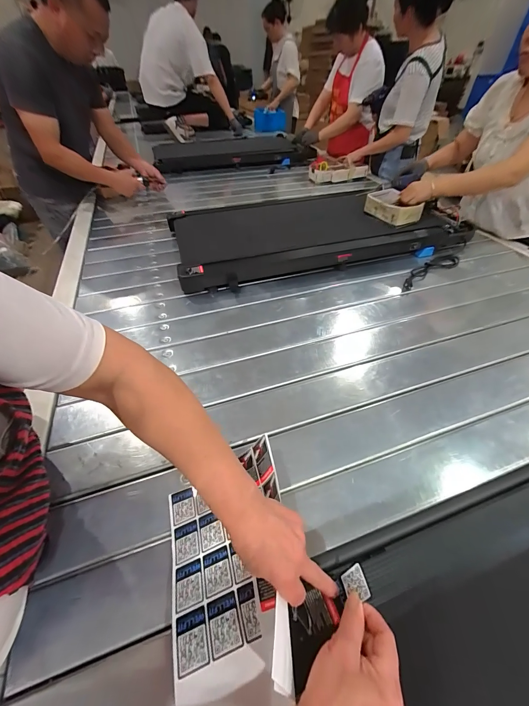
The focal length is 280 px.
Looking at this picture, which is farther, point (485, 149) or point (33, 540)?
point (485, 149)

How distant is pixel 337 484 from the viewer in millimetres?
470

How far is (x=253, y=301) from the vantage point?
0.835m

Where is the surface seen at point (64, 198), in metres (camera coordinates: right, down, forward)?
(-0.892, -0.690, 1.265)

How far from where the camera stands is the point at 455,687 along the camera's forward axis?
466 millimetres

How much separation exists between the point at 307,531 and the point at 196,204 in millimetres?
1577

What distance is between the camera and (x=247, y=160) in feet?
6.386

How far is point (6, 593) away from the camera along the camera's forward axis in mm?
210

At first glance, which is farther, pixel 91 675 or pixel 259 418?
pixel 259 418

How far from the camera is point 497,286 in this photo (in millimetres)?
917

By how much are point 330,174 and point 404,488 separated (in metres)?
1.805

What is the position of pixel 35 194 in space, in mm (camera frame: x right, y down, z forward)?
(-1081, -748, 1337)

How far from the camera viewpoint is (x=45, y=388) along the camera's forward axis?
233 mm

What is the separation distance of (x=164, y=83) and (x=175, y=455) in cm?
278.4

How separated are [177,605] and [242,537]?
154 millimetres

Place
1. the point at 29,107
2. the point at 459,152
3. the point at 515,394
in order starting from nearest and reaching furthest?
the point at 515,394, the point at 29,107, the point at 459,152

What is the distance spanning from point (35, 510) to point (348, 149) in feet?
8.281

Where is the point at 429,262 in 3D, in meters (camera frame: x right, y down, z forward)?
(0.571, -0.313, 0.983)

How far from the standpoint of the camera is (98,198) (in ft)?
4.766

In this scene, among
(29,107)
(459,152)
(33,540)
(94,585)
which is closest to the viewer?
(33,540)

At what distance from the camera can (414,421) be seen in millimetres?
554

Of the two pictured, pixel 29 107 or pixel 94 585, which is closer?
pixel 94 585

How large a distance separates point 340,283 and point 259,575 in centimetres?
81.2
